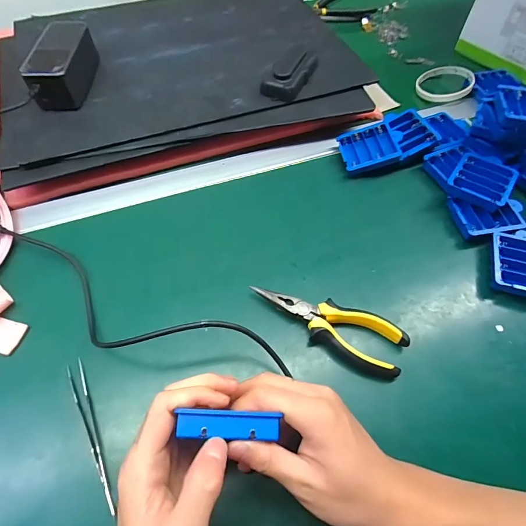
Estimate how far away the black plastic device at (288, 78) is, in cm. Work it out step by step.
Edges: (308, 50), (272, 99)
Physical size across the view ≈ 8.5 cm
Size in pixels = √((308 − 272)² + (99 − 50)²) = 61 px
Focal length ≈ 340 px
Depth = focal length × physical size / size in pixels = 340 × 8.5 / 61 = 47.4 cm
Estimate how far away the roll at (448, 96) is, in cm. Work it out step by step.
Edges: (414, 87), (475, 81)
Physical size across the view ≈ 9.8 cm
Size in pixels = √((475 − 414)² + (87 − 81)²) = 61 px
Depth = focal length × physical size / size in pixels = 340 × 9.8 / 61 = 54.6 cm
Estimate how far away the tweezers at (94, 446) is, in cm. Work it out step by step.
Edges: (78, 360), (115, 515)
Physical size across the view ≈ 13.4 cm
Size in pixels = √((115 − 78)² + (515 − 360)²) = 159 px
Depth = focal length × physical size / size in pixels = 340 × 13.4 / 159 = 28.7 cm
